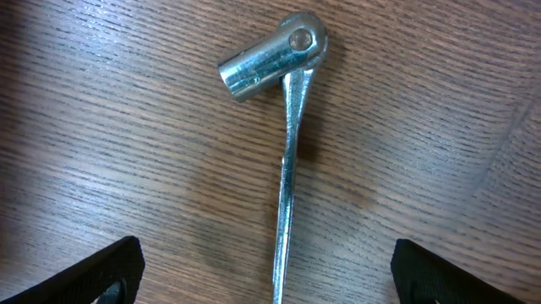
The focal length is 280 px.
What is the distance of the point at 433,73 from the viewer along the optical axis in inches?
3.89

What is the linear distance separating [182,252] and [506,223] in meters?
0.139

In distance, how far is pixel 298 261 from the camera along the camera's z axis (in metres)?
0.121

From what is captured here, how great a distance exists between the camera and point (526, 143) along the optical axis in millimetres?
104

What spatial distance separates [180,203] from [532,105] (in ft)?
0.462

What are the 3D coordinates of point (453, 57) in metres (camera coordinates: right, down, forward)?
(0.066, -0.034, 0.097)

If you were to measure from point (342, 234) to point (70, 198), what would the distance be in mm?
119

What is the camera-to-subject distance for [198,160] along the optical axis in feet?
0.364

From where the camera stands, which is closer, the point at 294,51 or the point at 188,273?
the point at 294,51

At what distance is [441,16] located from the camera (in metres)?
0.094

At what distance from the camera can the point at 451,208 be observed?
0.112 m

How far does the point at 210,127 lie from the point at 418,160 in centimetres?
8.3

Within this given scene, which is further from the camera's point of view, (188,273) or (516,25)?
(188,273)

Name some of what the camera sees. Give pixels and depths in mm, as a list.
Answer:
- silver socket wrench (287, 160): 99 mm

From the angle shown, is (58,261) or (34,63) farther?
(58,261)

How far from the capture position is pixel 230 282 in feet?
0.413

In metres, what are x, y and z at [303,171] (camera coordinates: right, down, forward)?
(0.014, 0.008, 0.110)

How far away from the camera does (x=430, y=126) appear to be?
10.4 centimetres
